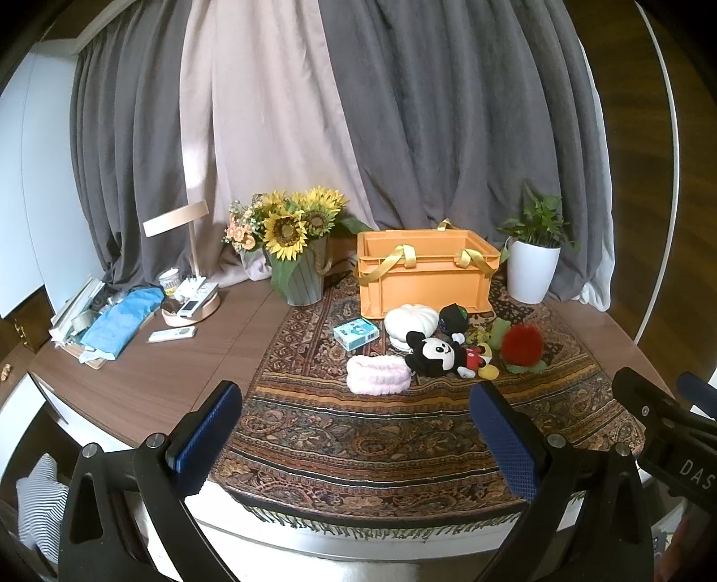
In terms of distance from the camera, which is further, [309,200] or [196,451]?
[309,200]

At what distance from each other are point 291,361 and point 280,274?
0.172 meters

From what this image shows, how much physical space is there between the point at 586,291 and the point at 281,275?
2.581ft

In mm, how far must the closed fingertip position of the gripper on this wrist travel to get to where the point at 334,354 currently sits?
373

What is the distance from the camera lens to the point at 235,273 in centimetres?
81.9

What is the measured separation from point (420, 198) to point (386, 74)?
335 millimetres

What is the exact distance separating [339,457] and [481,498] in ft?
0.613

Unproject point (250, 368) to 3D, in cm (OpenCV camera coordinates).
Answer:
(-19.3, 11.9, 47.1)

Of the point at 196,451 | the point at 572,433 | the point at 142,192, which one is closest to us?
the point at 196,451

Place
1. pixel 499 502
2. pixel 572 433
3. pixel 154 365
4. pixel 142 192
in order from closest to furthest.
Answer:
1. pixel 499 502
2. pixel 572 433
3. pixel 154 365
4. pixel 142 192

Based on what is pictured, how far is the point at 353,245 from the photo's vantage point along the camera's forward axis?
0.780 m

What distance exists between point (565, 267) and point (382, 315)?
523mm

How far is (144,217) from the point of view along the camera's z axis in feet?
2.151

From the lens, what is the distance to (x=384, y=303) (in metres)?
0.572

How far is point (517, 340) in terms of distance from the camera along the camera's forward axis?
1.354 ft

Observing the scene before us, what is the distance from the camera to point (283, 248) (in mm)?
517

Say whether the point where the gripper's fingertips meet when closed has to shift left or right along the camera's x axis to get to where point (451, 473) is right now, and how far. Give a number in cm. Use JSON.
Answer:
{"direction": "right", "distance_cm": 11.8}

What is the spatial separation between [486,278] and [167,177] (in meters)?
0.934

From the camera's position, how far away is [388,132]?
1.837 feet

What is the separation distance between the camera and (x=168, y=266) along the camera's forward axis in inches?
31.12

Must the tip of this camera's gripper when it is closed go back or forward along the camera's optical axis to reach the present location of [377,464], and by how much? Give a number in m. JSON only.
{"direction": "forward", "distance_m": 0.172}

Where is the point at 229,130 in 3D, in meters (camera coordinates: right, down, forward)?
(-0.336, -0.461, 0.566)

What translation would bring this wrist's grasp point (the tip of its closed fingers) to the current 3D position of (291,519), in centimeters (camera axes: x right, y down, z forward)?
(-7.5, 21.8, 11.2)

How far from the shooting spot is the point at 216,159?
2.049 ft

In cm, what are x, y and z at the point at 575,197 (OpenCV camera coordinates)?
(52.7, -25.6, 46.8)

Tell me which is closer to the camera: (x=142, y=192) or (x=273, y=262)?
(x=273, y=262)
